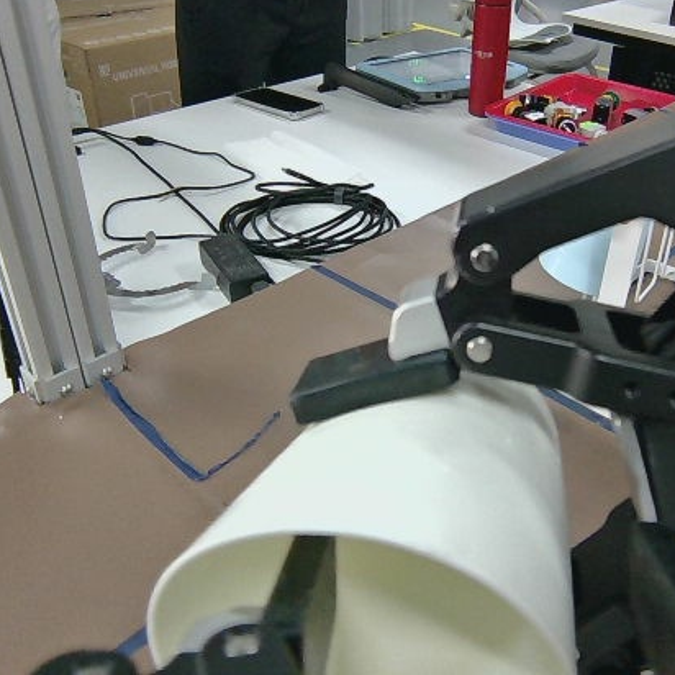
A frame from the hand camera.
| the white cup at 436,490 lateral offset from the gripper axis (mm) | 12 to the left |
| fingers-to-white cup at 436,490 vertical offset, tool frame (mm) | 25 up |
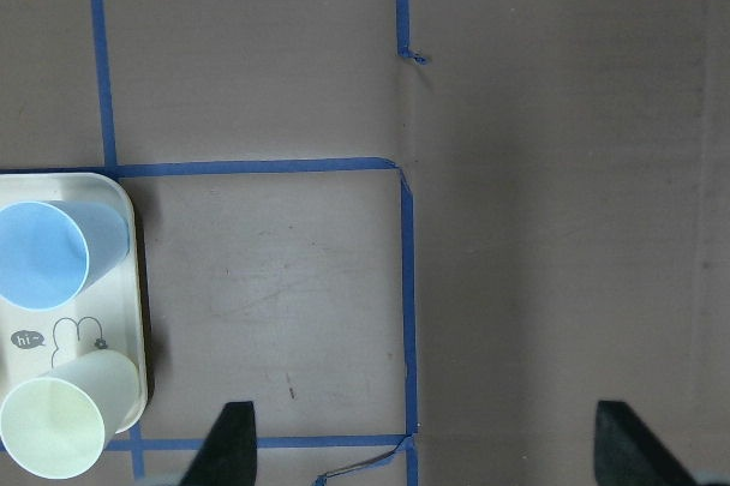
| the light blue cup at 60,246 lateral offset from the gripper axis (mm) | 281 to the left |
| fingers-to-white cup at 60,419 vertical offset, tool frame (mm) | 143 down |
